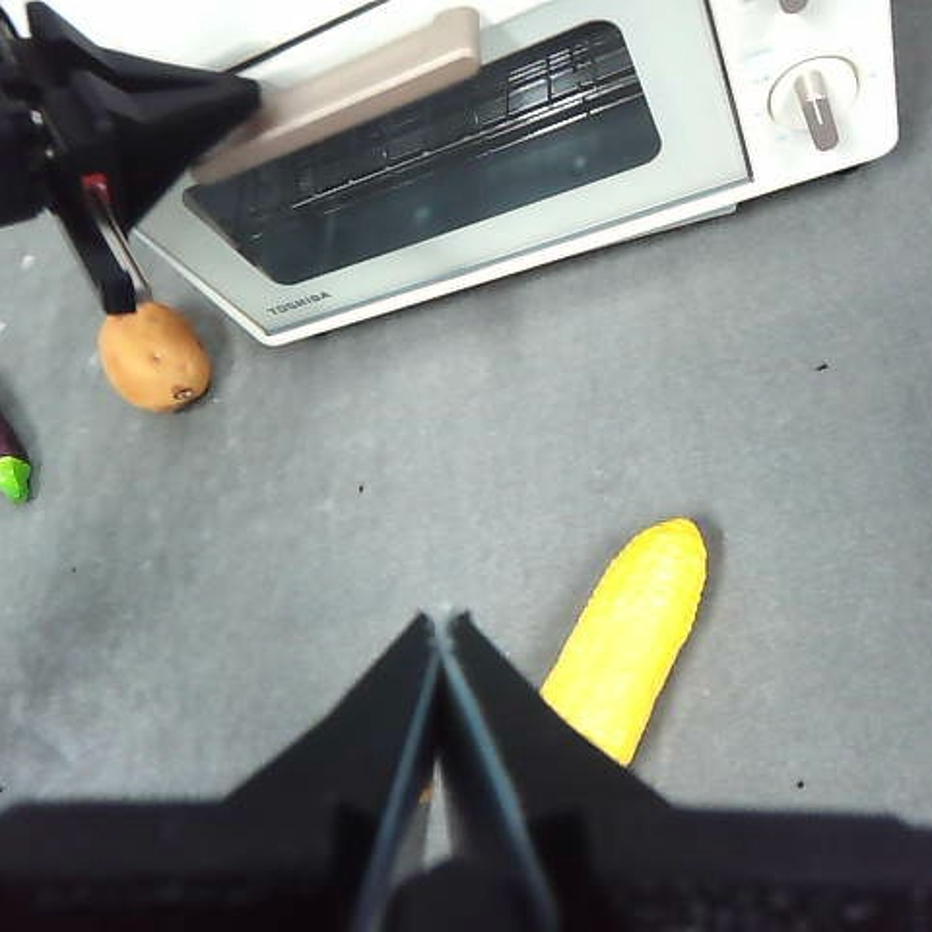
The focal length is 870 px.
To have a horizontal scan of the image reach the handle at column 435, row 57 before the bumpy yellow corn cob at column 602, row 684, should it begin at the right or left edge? left
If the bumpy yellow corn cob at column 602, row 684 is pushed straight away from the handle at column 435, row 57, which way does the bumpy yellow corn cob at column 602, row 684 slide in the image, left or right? right
